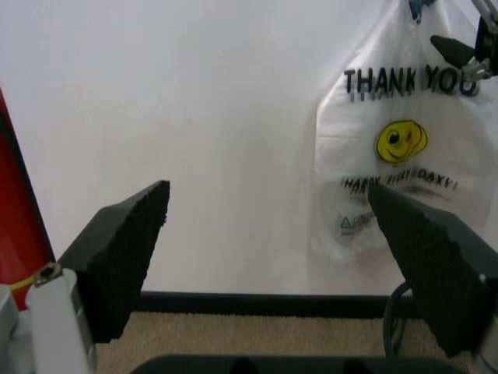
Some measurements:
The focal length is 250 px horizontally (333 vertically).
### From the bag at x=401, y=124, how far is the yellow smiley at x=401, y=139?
Close to 21 millimetres.

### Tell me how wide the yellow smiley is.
roughly 86 millimetres

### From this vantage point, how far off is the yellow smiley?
Looks like 451 millimetres.

